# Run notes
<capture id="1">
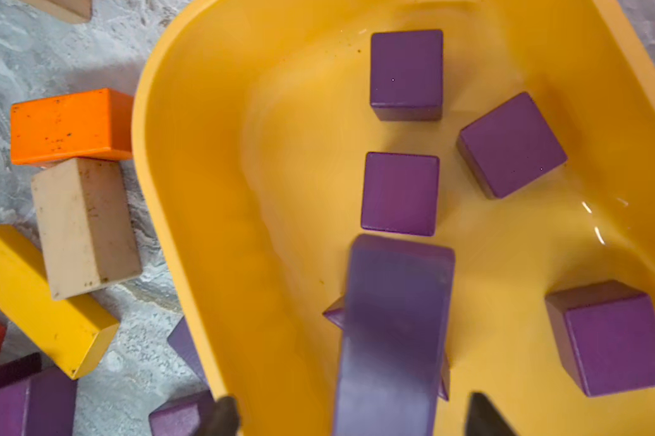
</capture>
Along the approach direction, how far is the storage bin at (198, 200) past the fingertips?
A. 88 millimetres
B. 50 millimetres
A. 88 millimetres
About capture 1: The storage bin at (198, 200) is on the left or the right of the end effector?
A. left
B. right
A. left
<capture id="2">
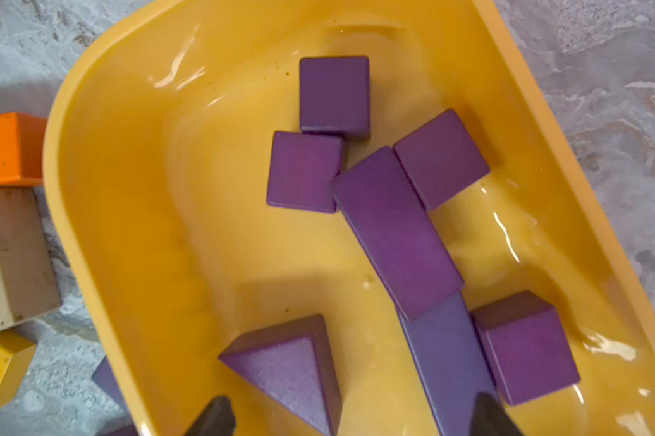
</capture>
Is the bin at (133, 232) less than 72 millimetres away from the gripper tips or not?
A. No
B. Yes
A. No
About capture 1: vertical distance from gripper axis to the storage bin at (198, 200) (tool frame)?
up: 3 millimetres
